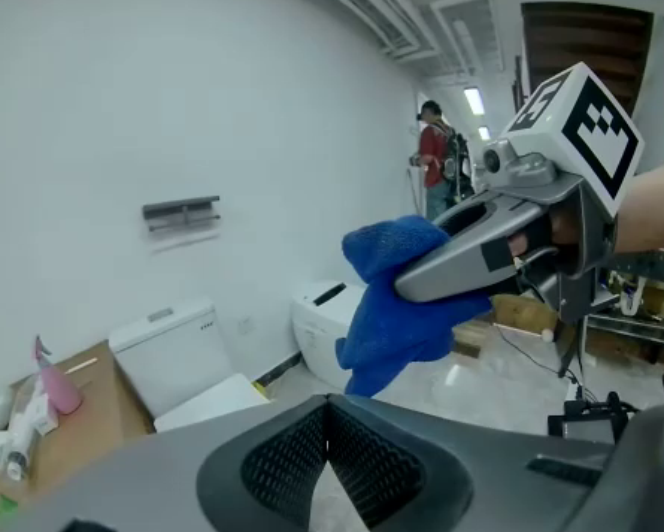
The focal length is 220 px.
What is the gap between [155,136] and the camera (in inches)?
27.25

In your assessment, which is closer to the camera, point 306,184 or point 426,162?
point 306,184

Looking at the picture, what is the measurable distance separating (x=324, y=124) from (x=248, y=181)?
2.404 feet

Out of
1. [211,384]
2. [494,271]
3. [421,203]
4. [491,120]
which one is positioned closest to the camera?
[494,271]

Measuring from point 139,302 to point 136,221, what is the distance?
1.034 ft

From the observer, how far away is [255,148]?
1052 millimetres

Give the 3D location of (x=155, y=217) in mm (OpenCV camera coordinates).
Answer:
(-690, -201, 747)

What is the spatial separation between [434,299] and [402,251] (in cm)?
4.0

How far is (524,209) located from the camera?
0.106 metres

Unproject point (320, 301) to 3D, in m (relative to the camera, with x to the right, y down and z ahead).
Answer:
(-0.064, 0.188, 1.192)

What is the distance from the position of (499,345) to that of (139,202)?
88.33 inches

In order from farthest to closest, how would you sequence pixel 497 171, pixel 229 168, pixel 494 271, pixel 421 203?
pixel 421 203
pixel 229 168
pixel 497 171
pixel 494 271

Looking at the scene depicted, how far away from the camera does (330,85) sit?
139.0 centimetres

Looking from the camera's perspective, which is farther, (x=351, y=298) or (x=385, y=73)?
(x=385, y=73)

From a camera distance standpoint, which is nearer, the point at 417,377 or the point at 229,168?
the point at 229,168

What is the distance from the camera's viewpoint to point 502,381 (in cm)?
108.0

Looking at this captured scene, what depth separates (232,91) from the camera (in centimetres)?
89.6

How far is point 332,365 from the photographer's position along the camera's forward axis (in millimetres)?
1162

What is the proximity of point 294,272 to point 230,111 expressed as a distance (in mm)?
932

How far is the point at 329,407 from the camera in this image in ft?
0.307

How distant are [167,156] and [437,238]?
1037 millimetres

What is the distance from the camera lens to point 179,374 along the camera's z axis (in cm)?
63.5

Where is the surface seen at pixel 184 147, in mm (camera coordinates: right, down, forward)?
(-611, -507, 788)
